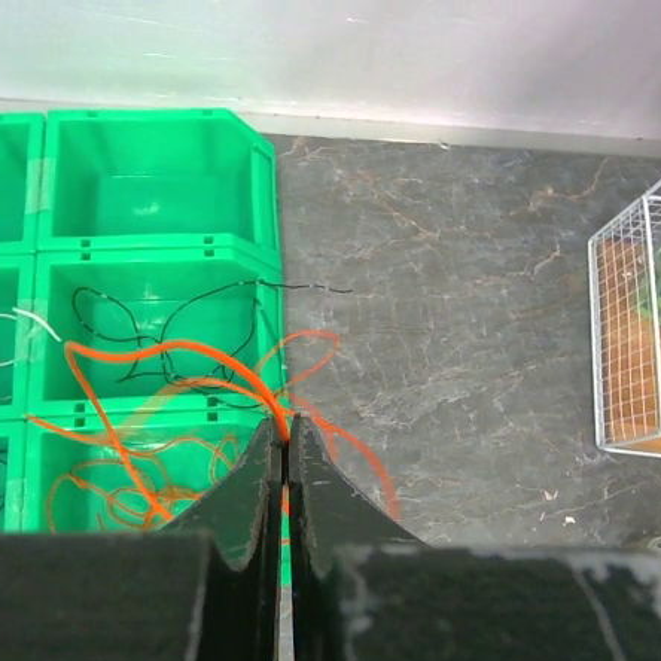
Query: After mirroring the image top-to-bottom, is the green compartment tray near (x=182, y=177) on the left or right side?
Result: Left
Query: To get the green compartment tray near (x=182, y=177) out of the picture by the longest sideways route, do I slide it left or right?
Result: Right
